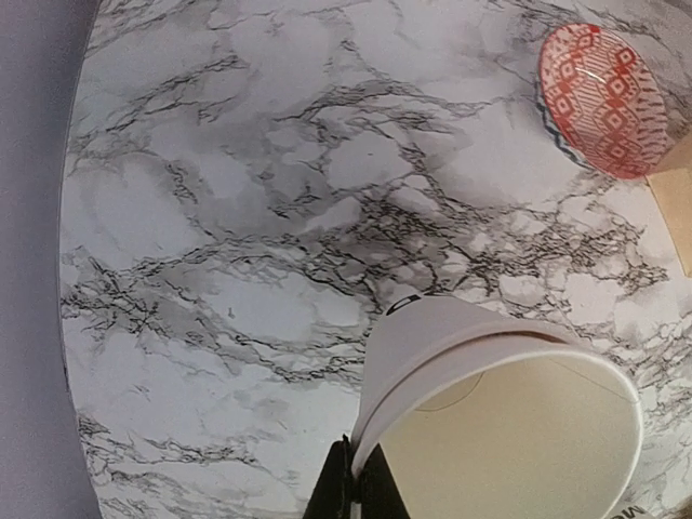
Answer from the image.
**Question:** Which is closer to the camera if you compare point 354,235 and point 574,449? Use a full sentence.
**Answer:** Looking at point 354,235 and point 574,449, what sits nearer the lens is point 574,449.

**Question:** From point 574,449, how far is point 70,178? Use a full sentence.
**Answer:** Going straight from point 574,449 to point 70,178 covers 377 mm.

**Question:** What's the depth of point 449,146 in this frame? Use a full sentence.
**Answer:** In this image, the depth of point 449,146 is roughly 244 mm.

